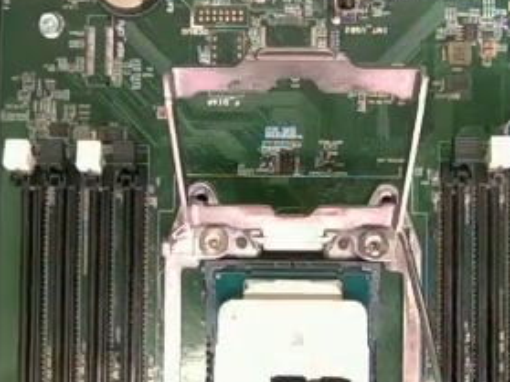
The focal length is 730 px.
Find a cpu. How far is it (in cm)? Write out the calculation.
Position in the image: (284, 348)
Endpoints: (212, 361), (370, 361)
Span in pixels = 370 - 212 = 158 px
Physical span ~ 4.5 cm
Distance from the camera = focal length * physical span / span in pixels = 730 * 4.5 / 158 = 20.8 cm
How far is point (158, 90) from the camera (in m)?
0.22
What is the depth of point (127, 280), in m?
0.21
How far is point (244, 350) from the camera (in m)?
0.21
